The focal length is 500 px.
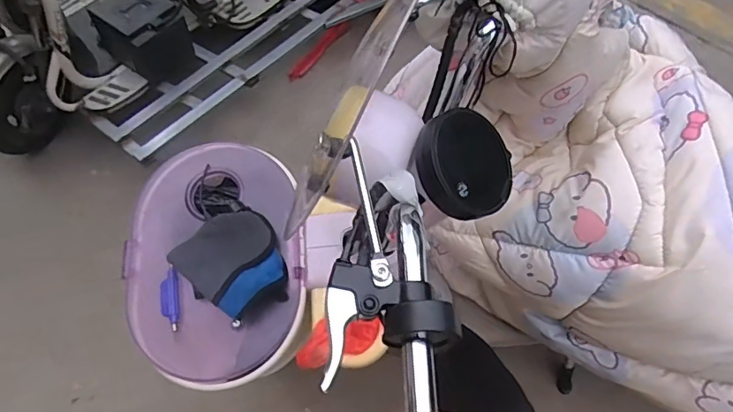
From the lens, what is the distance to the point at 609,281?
71.2 cm

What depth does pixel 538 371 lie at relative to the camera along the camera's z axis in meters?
1.33

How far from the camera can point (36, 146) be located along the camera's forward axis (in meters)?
1.69

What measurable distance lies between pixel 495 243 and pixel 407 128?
33.5cm

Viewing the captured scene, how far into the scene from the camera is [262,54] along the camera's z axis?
180.7cm

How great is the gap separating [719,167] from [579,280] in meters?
0.23

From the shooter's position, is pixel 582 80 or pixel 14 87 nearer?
pixel 582 80

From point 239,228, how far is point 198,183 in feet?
0.42

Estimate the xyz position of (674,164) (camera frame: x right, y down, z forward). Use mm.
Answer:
(419, -57, 680)

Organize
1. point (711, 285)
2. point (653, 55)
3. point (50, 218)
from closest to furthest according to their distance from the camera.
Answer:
point (711, 285), point (653, 55), point (50, 218)

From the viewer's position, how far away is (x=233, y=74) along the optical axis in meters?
1.69

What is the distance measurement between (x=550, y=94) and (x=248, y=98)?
1424 mm

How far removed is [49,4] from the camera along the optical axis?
1.39 m

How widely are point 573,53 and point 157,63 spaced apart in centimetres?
142.3

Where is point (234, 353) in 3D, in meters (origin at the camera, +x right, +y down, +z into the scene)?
(-0.184, 0.205, 0.697)

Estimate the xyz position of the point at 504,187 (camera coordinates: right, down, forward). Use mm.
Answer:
(148, -19, 537)

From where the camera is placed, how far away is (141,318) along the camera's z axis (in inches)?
28.70

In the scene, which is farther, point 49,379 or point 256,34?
point 256,34

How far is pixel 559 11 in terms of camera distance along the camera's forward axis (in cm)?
54.8

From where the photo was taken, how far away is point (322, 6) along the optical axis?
6.386ft

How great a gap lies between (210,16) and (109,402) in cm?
128.1

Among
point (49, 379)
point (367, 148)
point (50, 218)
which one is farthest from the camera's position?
point (50, 218)

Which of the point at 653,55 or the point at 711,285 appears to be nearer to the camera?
the point at 711,285
